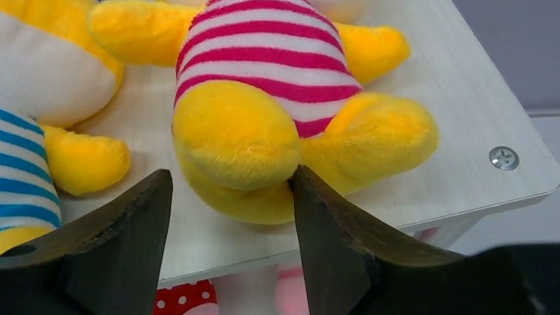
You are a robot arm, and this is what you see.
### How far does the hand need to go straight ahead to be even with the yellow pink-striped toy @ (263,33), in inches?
1.8 in

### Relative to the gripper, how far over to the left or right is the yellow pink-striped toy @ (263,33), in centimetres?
1.3 cm right

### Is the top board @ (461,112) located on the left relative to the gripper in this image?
no

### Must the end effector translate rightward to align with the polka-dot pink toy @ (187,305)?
no

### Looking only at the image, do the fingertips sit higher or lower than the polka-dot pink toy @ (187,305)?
higher

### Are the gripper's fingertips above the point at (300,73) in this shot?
no

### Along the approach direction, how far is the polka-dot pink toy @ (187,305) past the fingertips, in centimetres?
2.7 cm

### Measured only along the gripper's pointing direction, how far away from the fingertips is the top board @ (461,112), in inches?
1.7 in

